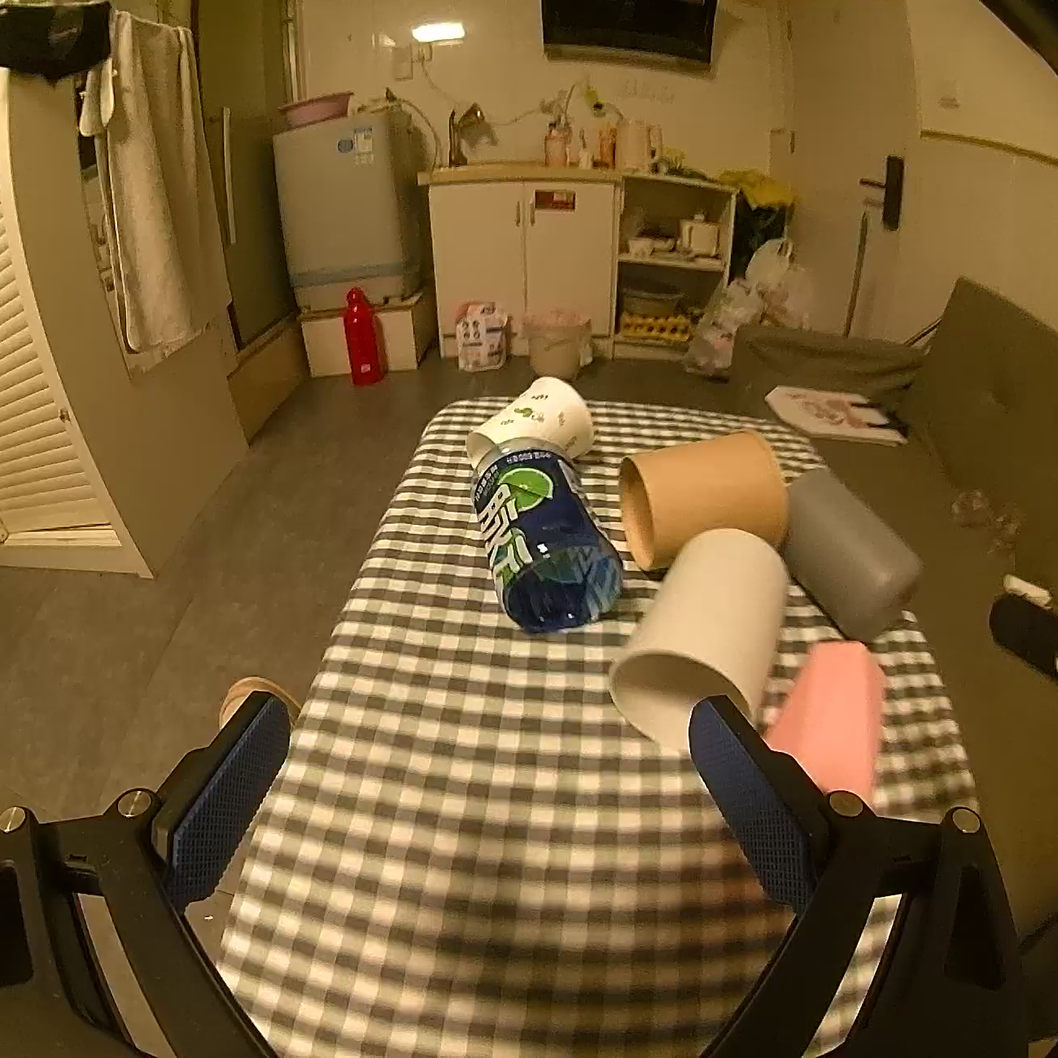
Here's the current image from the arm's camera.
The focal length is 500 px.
To push the tan paper cup at pixel (720,483) off the farther of the photo's left and right edges, which side of it do I poke, right or left? Right.
If a robot told to pick up whichever of the tan paper cup at pixel (720,483) or the plastic bottle at pixel (557,574) is on the left grabbed the wrong one, which did it grab? The tan paper cup.
